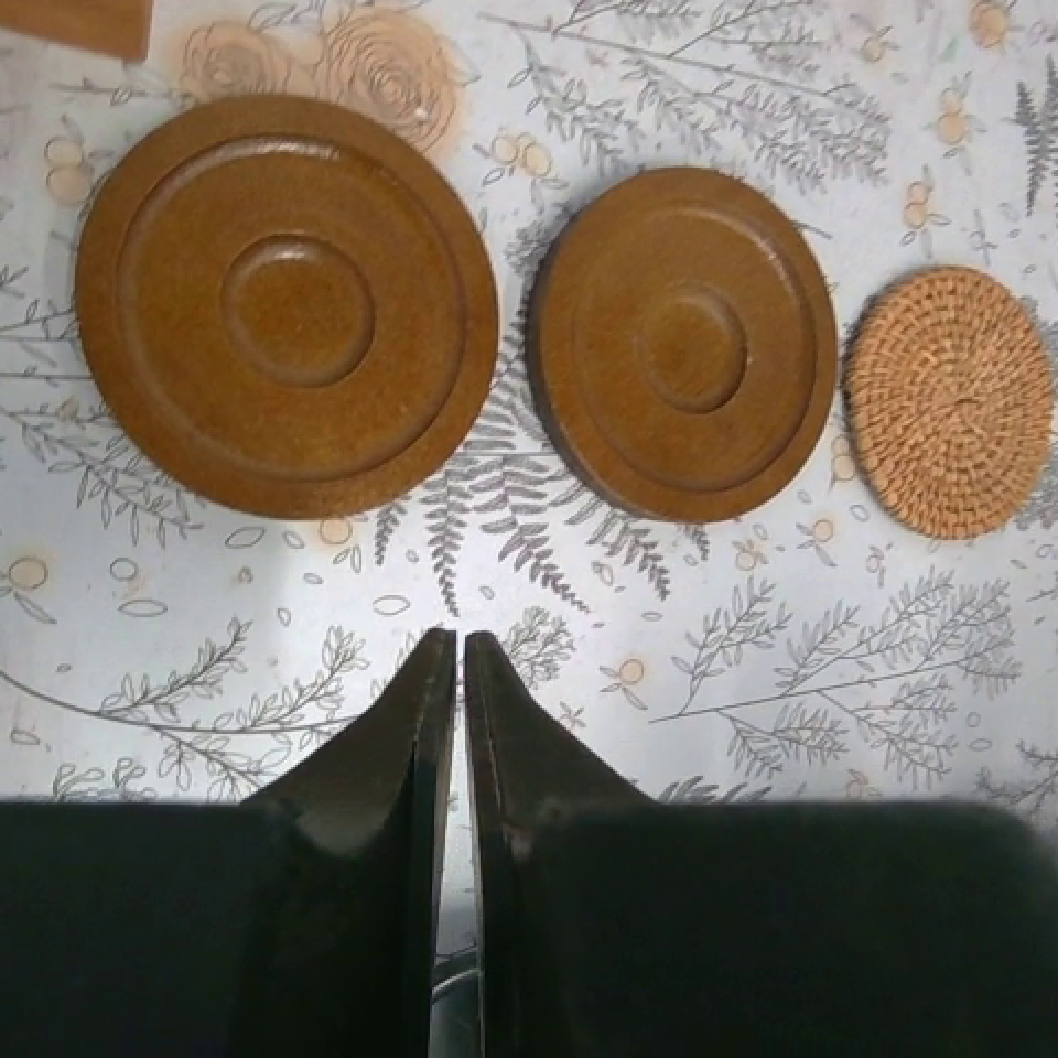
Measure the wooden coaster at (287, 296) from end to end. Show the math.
True span ≈ 10.7 cm
Endpoints: (287, 98), (287, 516)
Apparent span = 516 - 98 = 418 px
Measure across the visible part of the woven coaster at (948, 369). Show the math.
True span ≈ 9.6 cm
Endpoints: (949, 270), (949, 536)
Apparent span = 536 - 270 = 266 px
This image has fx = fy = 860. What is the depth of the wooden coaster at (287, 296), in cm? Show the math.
Depth = focal length * true span / apparent span = 860 * 10.7 / 418 = 22.0 cm
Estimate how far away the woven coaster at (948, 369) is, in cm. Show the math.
Depth = focal length * true span / apparent span = 860 * 9.6 / 266 = 31.0 cm
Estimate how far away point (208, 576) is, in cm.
22.7
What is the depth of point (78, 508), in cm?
21.5
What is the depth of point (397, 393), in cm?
23.2
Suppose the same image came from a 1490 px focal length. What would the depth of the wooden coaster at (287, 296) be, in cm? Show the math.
Depth = focal length * true span / apparent span = 1490 * 10.7 / 418 = 38.1 cm
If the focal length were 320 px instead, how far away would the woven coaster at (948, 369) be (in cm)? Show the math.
Depth = focal length * true span / apparent span = 320 * 9.6 / 266 = 11.5 cm
